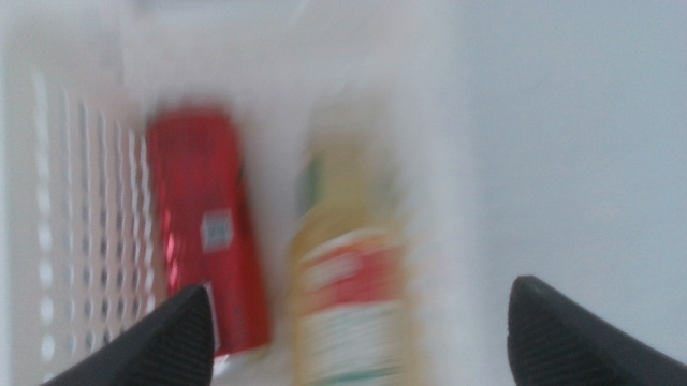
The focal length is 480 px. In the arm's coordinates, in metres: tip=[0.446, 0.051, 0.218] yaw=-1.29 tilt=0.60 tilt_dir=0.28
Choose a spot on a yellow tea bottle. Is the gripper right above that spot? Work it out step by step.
Yellow tea bottle: pixel (349, 290)
Where the gripper would land: (359, 306)
Gap right in the image ~ -0.005 m
Gap up in the image ~ 0.009 m
Image right, in the arm's axes = (cos(yaw), sin(yaw)) = (cos(-1.29), sin(-1.29)) = (0.277, -0.961)
Image up, in the arm's axes = (-sin(yaw), cos(yaw)) = (0.961, 0.277)
Move = gap right * image right + gap up * image up = -0.005 * (0.277, -0.961) + 0.009 * (0.961, 0.277) = (0.007, 0.007) m
Target = tip + move = (0.446, 0.051) + (0.007, 0.007) = (0.453, 0.058) m
Distance to move = sqrt(0.007**2 + 0.007**2) = 0.010 m
Lined up (within 0.02 m)? 0.010 < 0.02, so yes
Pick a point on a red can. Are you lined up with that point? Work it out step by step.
Red can: pixel (209, 252)
Where the gripper would land: (359, 306)
Gap right in the image ~ -0.083 m
Gap up in the image ~ 0.033 m
Image right, in the arm's axes = (cos(yaw), sin(yaw)) = (cos(-1.29), sin(-1.29)) = (0.277, -0.961)
Image up, in the arm's axes = (-sin(yaw), cos(yaw)) = (0.961, 0.277)
Move = gap right * image right + gap up * image up = -0.083 * (0.277, -0.961) + 0.033 * (0.961, 0.277) = (0.009, 0.089) m
Target = tip + move = (0.446, 0.051) + (0.009, 0.089) = (0.455, 0.140) m
Distance to move = sqrt(0.009**2 + 0.089**2) = 0.089 m
Lined up (within 0.02 m)? 0.089 >= 0.02, so no
